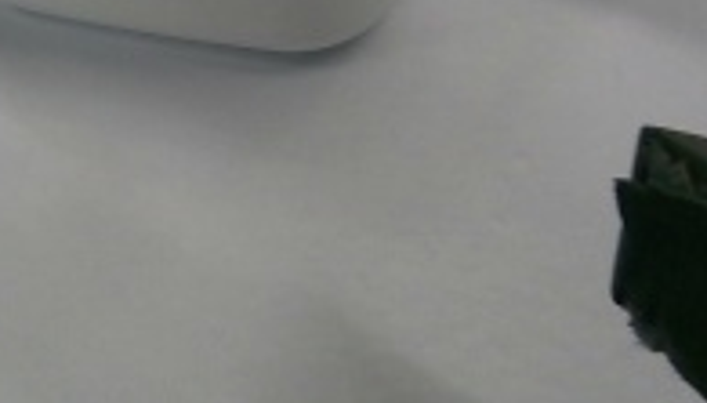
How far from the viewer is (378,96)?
18.2 cm

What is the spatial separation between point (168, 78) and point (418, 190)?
64mm

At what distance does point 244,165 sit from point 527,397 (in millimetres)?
71

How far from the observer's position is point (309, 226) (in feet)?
0.539

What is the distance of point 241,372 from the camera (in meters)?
0.148

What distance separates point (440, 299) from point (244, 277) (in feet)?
0.123

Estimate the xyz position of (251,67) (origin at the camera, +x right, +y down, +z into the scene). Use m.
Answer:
(-0.025, -0.032, 0.186)

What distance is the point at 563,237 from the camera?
16.5 cm

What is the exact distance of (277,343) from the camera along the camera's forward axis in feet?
0.497

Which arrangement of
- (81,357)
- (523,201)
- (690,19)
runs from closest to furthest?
(81,357)
(523,201)
(690,19)

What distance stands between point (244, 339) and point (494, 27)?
96mm

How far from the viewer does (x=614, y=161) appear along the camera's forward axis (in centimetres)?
17.5

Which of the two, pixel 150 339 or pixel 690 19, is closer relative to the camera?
pixel 150 339

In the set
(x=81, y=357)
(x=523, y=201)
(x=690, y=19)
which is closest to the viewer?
(x=81, y=357)

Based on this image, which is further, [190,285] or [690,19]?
[690,19]

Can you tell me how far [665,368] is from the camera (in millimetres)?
153

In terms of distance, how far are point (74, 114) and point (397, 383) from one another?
0.306 ft

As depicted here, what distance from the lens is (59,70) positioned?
0.183m

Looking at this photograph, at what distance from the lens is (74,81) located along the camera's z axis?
0.596 ft

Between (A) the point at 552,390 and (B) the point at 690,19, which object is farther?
(B) the point at 690,19

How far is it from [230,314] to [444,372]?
0.040m

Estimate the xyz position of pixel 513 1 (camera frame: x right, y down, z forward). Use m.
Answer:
(0.038, -0.049, 0.198)

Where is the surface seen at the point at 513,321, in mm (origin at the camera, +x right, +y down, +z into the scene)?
(28, 21, 156)
